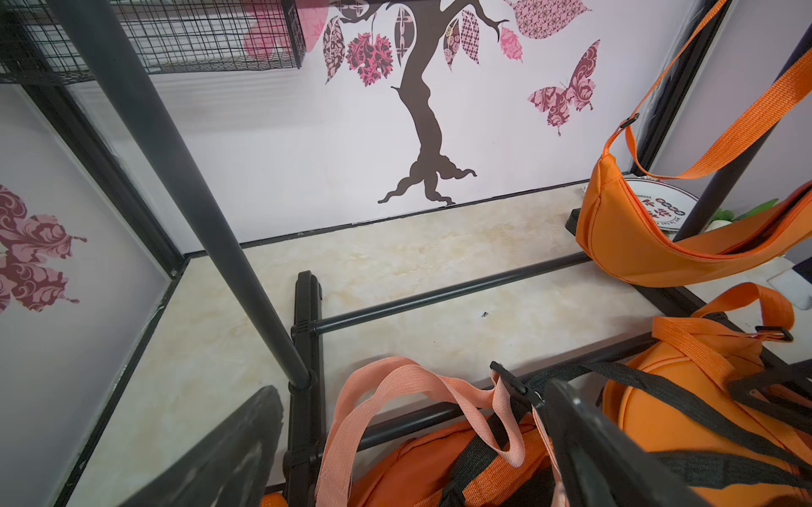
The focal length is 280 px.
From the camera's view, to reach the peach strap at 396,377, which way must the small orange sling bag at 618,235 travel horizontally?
left

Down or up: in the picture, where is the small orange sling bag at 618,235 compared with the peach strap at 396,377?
up

